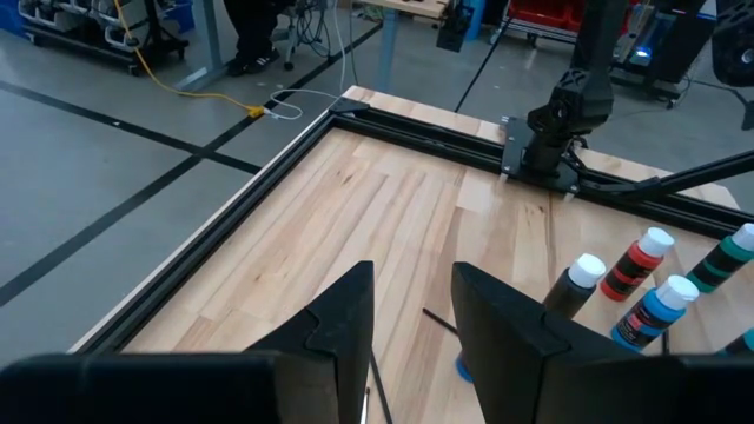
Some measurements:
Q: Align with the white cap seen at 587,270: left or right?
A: right
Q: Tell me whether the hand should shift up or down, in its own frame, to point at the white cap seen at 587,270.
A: down
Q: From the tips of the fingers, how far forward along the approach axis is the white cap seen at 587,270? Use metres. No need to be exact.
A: 0.23
